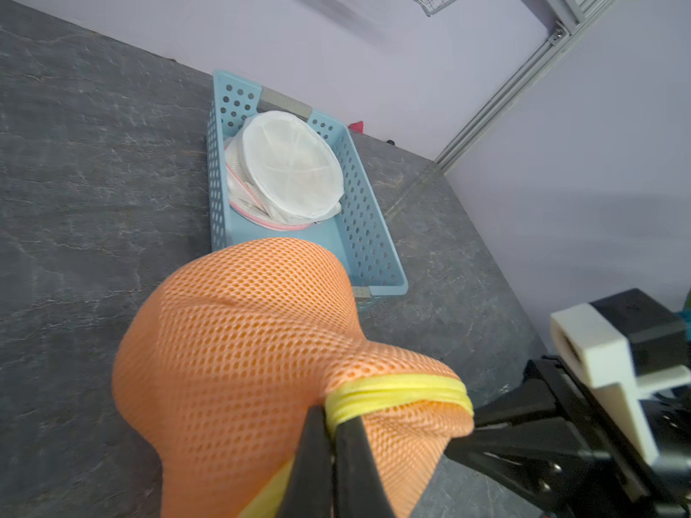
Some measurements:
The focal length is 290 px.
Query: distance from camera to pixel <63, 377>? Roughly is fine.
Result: That's 20 cm.
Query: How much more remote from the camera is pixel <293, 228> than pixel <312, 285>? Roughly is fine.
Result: Roughly 26 cm farther from the camera.
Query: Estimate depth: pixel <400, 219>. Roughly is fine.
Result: I'd say 59 cm.
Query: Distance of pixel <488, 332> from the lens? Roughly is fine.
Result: I'd say 56 cm.
